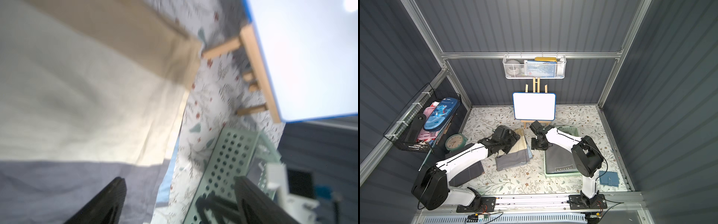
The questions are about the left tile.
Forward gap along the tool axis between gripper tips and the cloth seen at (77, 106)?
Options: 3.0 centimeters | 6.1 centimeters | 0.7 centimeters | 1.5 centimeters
6.1 centimeters
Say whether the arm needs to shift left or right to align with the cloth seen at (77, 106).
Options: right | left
left
